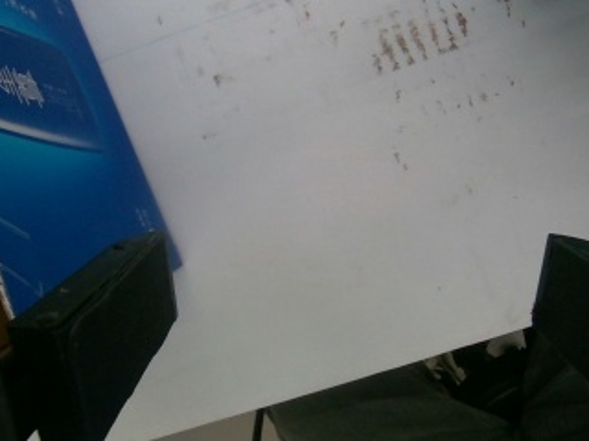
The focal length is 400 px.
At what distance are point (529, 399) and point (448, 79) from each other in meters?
0.41

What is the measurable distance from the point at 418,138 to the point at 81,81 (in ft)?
0.77

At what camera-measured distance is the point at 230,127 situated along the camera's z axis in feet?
0.99

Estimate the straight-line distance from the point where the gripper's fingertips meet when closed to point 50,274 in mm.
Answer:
139

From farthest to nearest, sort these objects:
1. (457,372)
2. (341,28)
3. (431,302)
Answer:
(457,372), (431,302), (341,28)

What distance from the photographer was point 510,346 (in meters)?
0.59

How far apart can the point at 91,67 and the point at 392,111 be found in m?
0.22

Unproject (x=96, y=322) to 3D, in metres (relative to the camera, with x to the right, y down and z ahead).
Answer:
(-0.032, 0.017, 0.066)

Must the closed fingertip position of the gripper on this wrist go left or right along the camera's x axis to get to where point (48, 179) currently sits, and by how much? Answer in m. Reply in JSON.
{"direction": "left", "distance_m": 0.135}

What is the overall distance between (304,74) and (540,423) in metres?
0.45

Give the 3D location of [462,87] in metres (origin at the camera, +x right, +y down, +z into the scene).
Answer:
(0.124, -0.098, 0.287)

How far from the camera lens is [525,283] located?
1.002ft

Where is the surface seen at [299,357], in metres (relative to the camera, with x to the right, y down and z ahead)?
(0.004, 0.112, 0.325)

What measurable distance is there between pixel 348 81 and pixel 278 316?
189 millimetres

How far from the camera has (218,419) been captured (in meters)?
0.34

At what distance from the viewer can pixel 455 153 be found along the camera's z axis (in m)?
0.29

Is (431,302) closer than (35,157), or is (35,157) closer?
(35,157)

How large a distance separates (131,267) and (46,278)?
4.95 inches

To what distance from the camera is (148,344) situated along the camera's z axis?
0.09 metres

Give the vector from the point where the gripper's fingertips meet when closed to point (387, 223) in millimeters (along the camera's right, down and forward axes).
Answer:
(57, -6, 192)

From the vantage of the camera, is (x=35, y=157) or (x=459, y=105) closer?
(x=35, y=157)

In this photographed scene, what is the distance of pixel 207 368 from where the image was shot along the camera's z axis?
0.33 meters

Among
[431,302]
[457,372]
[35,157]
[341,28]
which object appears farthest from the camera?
[457,372]

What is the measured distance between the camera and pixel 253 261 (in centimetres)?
31.6

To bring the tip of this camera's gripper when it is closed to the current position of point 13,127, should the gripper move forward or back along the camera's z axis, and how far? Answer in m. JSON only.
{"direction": "forward", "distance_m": 0.076}

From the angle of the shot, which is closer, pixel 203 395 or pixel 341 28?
pixel 341 28

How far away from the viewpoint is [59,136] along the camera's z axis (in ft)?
0.73
